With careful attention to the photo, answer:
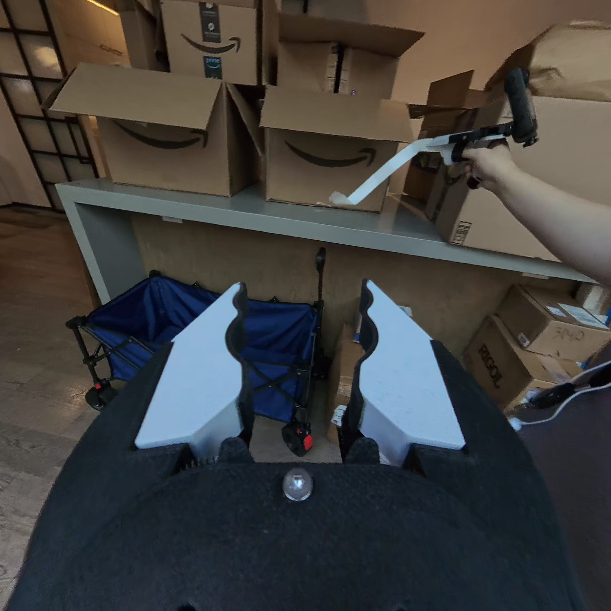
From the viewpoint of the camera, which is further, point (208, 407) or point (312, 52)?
point (312, 52)

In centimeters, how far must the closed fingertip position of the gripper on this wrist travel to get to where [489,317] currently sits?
152.0

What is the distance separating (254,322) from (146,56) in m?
1.219

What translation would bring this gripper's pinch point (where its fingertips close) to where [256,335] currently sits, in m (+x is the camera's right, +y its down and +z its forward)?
(-0.303, 0.200, 1.431)

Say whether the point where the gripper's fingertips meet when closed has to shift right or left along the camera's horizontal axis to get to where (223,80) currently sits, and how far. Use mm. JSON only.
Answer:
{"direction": "left", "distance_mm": 311}

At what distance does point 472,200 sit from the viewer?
2.741 feet

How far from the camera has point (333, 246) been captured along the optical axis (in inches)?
51.70

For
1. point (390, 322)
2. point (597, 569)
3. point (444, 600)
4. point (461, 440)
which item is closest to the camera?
point (444, 600)

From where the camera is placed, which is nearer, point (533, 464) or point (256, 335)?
point (533, 464)

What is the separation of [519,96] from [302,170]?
819 millimetres

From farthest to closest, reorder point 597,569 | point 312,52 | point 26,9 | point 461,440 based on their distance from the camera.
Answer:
point 26,9, point 312,52, point 597,569, point 461,440

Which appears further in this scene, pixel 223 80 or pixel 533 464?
pixel 223 80

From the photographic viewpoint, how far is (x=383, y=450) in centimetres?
6.9

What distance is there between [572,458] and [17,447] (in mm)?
1934

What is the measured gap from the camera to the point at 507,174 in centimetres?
48.1

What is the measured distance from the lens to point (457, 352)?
1505 mm

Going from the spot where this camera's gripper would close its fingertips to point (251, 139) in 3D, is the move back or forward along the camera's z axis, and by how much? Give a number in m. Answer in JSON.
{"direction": "forward", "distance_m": 1.259}

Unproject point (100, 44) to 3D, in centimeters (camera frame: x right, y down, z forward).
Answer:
(-248.3, -316.2, 310.8)

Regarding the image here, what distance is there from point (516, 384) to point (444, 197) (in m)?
0.826

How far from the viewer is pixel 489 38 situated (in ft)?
7.340

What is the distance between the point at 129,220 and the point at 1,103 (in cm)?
402.5

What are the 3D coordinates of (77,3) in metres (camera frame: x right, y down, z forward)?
(-2.527, -3.348, 2.841)

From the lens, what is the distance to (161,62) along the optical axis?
1.026 meters

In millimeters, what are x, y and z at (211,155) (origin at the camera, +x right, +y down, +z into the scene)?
(-404, -645, 1104)

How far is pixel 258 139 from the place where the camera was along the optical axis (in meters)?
1.122

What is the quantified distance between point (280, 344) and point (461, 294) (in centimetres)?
103.5

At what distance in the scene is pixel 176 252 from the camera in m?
1.481
